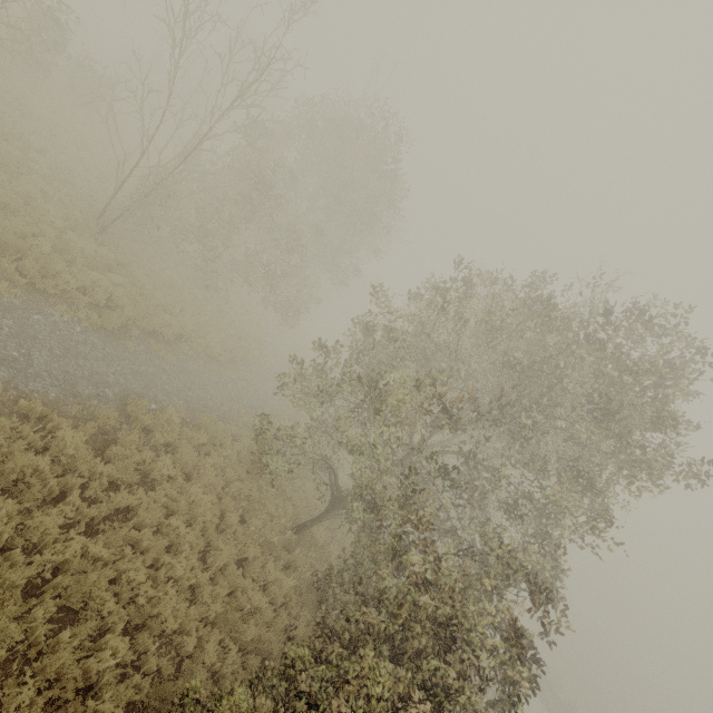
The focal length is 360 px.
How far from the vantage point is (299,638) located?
9.44m

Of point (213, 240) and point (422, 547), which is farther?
point (213, 240)

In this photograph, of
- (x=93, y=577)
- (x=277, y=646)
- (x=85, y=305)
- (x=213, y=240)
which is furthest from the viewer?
(x=213, y=240)

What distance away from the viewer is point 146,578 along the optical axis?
7234mm

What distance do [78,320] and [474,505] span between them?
12090 mm

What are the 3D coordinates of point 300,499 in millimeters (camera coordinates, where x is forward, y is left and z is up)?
(15000, 2367, -6023)

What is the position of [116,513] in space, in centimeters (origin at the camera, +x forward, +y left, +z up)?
(756, 509, -332)

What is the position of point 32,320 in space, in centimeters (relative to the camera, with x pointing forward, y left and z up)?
(876, 795, 89)

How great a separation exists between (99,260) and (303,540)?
11.9 meters

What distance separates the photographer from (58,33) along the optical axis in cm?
1658

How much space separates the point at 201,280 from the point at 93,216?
5798mm

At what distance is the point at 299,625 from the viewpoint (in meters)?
9.66

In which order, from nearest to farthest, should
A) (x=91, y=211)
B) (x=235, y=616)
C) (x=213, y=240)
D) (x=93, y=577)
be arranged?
(x=93, y=577) → (x=235, y=616) → (x=91, y=211) → (x=213, y=240)

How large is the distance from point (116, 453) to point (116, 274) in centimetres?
788

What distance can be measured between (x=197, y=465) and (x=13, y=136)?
12.7m

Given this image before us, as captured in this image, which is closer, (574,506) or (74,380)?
(574,506)

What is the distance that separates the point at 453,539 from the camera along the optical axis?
10.3 meters

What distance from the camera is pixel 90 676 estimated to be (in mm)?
5379

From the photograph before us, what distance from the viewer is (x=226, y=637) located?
7809 millimetres

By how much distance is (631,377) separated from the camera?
7.91m

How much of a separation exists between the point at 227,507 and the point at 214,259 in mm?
13384

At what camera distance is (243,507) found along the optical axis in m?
10.7

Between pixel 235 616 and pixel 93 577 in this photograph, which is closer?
pixel 93 577
